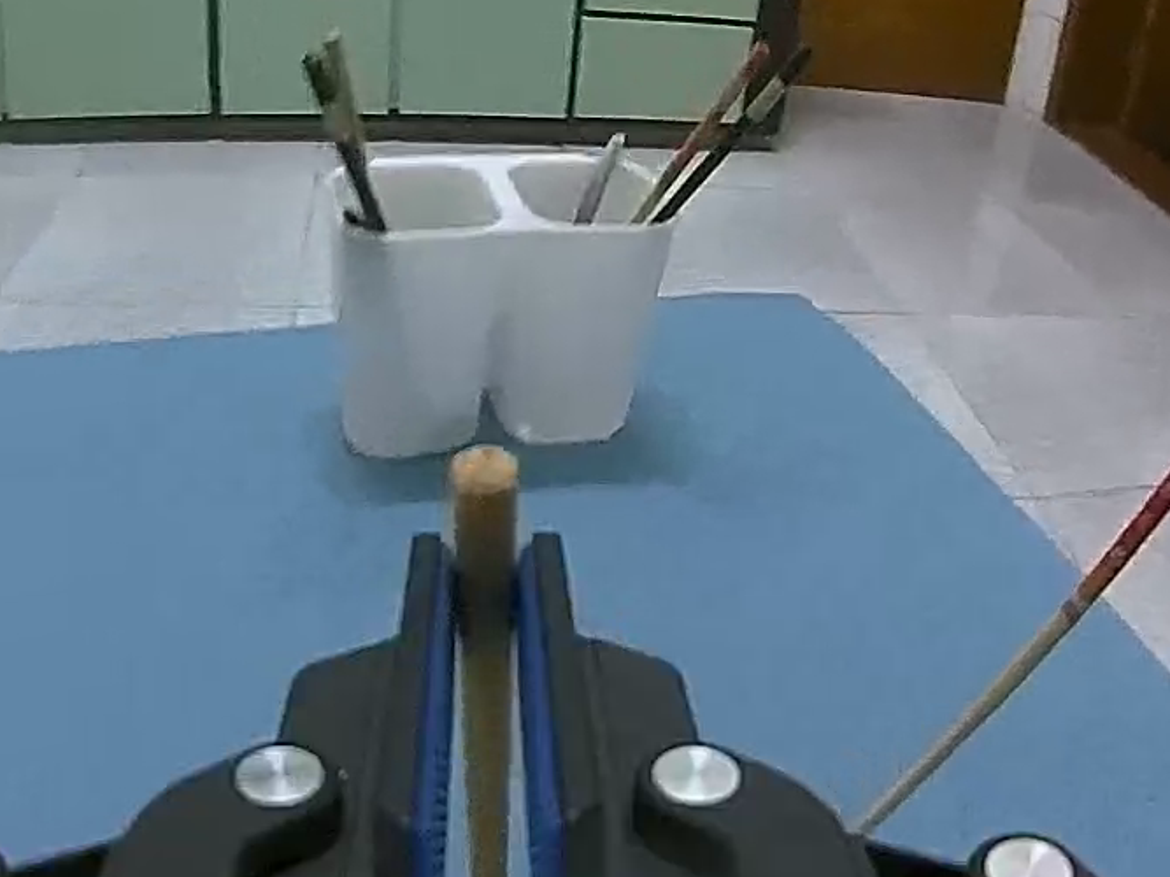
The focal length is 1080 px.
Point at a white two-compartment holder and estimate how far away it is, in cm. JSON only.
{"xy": [504, 335], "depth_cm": 49.2}
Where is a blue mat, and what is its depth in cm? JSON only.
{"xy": [57, 563], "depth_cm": 42.4}
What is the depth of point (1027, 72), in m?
2.82
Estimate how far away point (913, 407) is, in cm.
57.1
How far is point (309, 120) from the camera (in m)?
2.20
